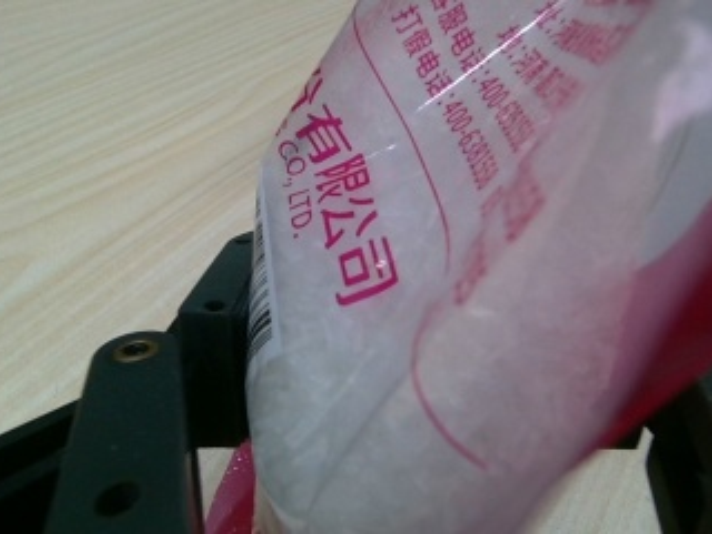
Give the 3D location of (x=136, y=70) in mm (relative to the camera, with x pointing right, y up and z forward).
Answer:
(-113, 101, 249)

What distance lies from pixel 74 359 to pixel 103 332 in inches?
0.42

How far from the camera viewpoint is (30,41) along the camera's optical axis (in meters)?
0.256

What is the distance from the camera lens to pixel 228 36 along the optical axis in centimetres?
28.5

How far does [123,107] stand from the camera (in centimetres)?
22.5

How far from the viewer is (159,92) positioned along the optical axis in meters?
0.237

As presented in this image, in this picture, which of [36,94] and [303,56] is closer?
[36,94]

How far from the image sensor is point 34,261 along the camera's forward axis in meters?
0.161

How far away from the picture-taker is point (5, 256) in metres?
0.161

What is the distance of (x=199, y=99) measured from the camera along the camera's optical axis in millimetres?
237

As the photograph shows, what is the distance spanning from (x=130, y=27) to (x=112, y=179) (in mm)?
139

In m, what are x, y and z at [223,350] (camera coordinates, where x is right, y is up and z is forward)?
(-0.021, -0.013, 0.076)

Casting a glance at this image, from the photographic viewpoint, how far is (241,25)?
297 mm

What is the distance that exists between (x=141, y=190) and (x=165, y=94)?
73 mm

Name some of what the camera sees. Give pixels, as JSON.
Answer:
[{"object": "packet", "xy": [519, 268]}]

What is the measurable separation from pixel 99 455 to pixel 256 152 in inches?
6.94

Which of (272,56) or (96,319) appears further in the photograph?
(272,56)

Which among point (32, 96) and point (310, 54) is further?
point (310, 54)
